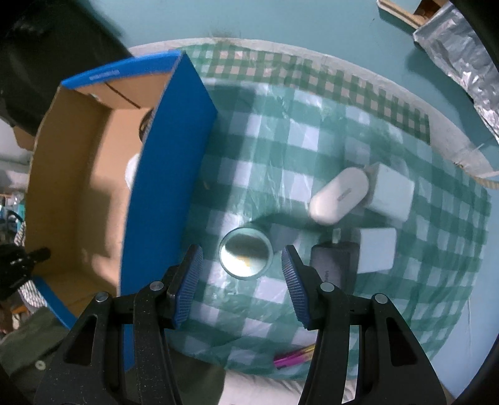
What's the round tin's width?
About 43 mm across.
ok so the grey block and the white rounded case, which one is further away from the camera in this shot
It would be the white rounded case.
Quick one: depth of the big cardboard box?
The camera is 152 mm from the big cardboard box.
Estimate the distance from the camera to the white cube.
Its depth is about 163 mm.
